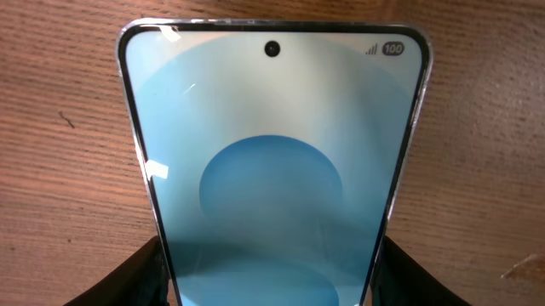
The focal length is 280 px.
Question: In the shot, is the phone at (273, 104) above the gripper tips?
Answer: yes

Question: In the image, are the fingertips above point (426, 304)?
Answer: yes

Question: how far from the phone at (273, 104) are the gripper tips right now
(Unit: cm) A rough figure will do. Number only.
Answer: 5

